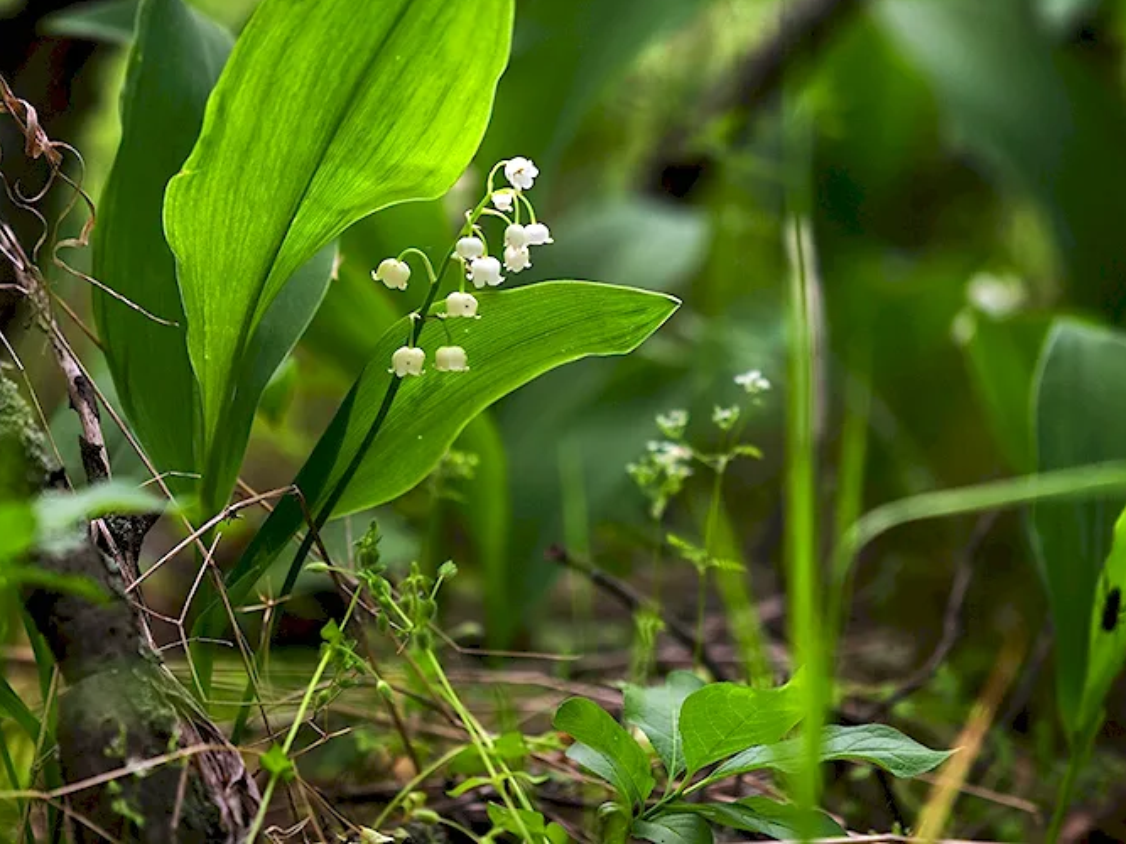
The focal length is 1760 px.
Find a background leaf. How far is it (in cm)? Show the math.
Position in the image: (1076, 434)
Opposite edges: (1066, 714), (1109, 330)
Size in pixels = √((1109 - 1066)² + (714 - 330)²) = 386 px
True size ≈ 12.7 cm
Depth = focal length · true size / size in pixels = 1760 · 12.7 / 386 = 57.9 cm
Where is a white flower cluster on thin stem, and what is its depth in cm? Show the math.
Position in the image: (471, 264)
Opposite edges: (395, 375), (535, 166)
Size in pixels = √((535 - 395)² + (375 - 166)²) = 252 px
True size ≈ 6.2 cm
Depth = focal length · true size / size in pixels = 1760 · 6.2 / 252 = 43.3 cm
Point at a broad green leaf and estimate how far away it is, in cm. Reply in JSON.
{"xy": [330, 132], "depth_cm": 44.4}
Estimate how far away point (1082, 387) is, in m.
0.583
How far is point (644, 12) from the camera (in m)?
0.740
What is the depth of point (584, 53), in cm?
73.7
